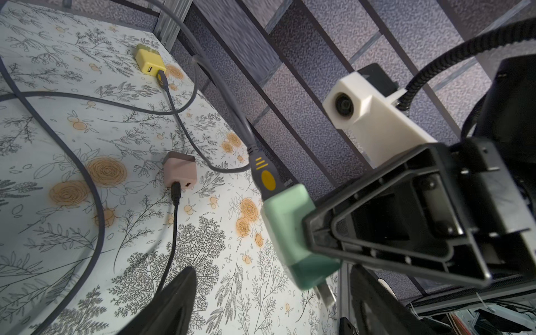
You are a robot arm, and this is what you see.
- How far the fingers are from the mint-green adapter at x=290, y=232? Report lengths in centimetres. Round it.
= 2
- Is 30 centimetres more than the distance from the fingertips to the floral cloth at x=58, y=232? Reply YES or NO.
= YES
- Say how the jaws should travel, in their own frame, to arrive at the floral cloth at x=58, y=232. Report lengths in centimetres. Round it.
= 20 to the left, 4 down, 7 forward
